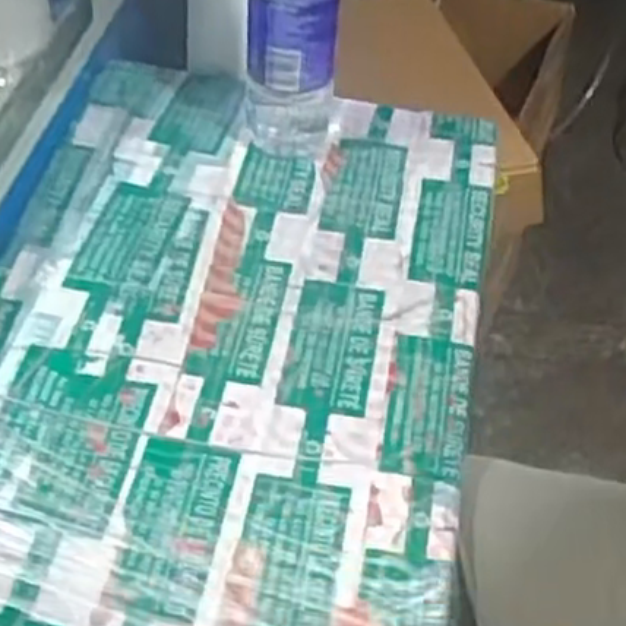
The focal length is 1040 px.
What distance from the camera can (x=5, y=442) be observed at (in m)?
0.589

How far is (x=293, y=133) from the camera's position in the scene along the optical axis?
78.5cm

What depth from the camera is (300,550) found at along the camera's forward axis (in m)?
0.553

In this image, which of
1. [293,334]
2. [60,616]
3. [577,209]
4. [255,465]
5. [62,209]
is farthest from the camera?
[577,209]

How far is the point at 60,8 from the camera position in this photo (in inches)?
29.76

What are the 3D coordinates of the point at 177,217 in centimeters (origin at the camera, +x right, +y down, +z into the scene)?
(-9.4, -6.7, 73.3)

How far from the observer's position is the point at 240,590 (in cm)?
53.4

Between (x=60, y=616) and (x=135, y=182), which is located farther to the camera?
(x=135, y=182)

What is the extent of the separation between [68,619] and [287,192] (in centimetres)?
35.2

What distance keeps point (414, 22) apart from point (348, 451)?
84.0cm

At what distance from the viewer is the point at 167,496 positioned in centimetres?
57.1

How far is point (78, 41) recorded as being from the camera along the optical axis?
78.2 centimetres

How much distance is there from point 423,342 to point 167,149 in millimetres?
258

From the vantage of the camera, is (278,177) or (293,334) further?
(278,177)

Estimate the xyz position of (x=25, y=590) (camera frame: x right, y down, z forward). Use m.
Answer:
(-0.145, 0.140, 0.529)

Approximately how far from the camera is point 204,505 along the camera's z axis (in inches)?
22.44

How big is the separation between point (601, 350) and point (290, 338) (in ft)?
3.517

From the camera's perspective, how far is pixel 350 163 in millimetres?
776

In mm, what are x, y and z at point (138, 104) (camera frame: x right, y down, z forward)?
(-135, -162, 816)

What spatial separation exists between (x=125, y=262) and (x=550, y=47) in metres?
0.945

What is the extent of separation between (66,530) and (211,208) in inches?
10.72

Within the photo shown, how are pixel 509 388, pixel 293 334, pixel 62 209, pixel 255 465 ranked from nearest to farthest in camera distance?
pixel 255 465 → pixel 293 334 → pixel 62 209 → pixel 509 388

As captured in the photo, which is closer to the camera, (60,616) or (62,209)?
(60,616)
